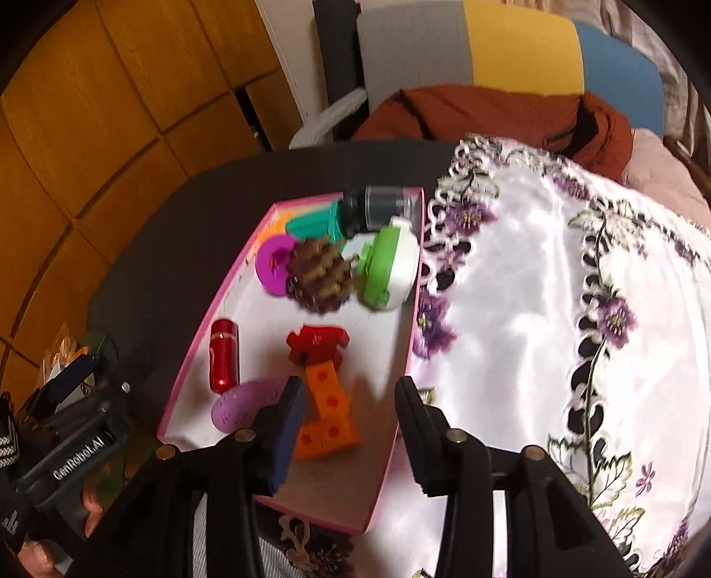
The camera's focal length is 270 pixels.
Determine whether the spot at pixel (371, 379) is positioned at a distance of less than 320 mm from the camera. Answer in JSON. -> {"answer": true}
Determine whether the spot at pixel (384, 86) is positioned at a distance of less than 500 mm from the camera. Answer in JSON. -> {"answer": false}
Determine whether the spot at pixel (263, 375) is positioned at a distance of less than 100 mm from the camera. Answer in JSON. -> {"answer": false}
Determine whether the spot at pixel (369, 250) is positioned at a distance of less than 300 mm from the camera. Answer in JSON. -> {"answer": true}
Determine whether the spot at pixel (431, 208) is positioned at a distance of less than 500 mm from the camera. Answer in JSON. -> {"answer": true}
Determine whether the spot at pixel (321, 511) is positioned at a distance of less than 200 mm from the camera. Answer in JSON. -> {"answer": true}
